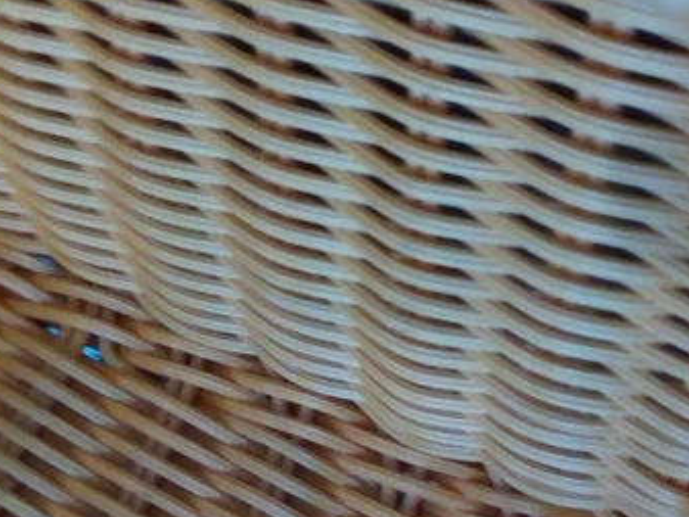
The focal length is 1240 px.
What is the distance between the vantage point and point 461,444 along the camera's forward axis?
0.796 ft

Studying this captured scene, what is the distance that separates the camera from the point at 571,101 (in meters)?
0.193

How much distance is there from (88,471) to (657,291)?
0.390ft

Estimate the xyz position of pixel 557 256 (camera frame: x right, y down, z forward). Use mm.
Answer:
(36, 0, 207)

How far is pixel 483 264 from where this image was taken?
0.215m

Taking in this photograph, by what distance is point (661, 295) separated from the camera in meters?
0.204

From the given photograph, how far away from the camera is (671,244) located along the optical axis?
199 mm

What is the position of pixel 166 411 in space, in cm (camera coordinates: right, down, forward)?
(-3.7, 3.2, 25.9)

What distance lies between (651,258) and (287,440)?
0.090m

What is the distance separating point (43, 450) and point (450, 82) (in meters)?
0.115

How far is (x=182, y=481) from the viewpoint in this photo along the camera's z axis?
0.807 feet

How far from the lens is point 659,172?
19.3cm

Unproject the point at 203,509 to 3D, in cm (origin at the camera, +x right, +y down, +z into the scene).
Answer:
(-2.8, 4.9, 24.4)

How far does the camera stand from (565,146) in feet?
0.643

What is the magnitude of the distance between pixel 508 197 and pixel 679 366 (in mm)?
41

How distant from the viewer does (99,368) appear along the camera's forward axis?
26.5cm
